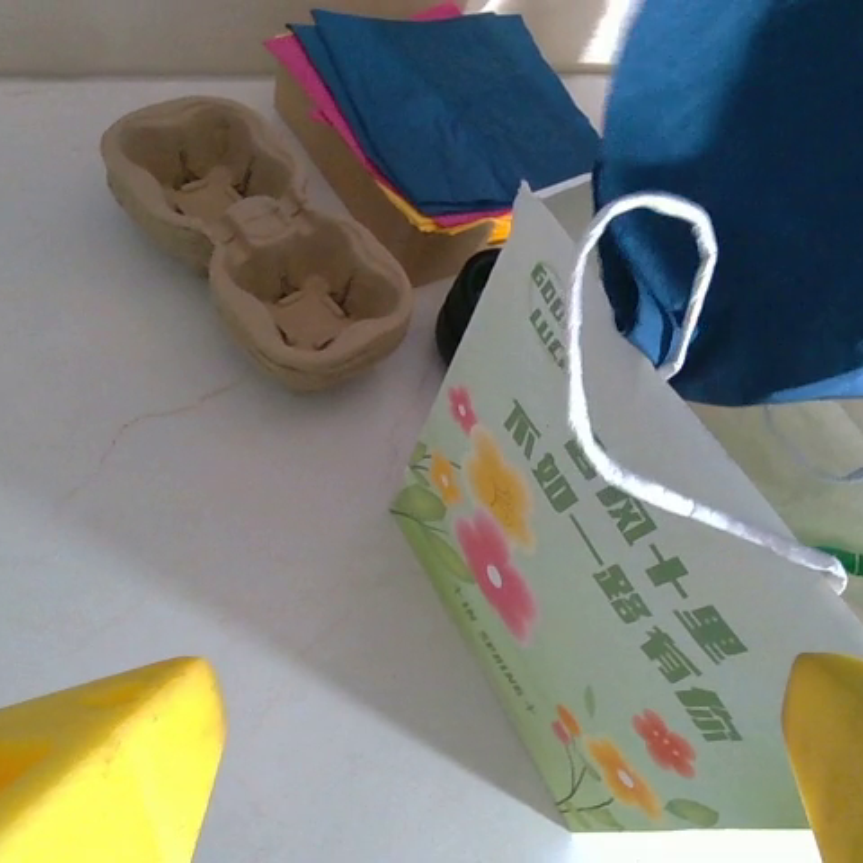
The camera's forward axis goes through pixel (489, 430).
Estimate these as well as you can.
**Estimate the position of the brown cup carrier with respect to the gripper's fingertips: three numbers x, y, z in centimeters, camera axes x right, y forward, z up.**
[-11.6, 35.9, 12.1]

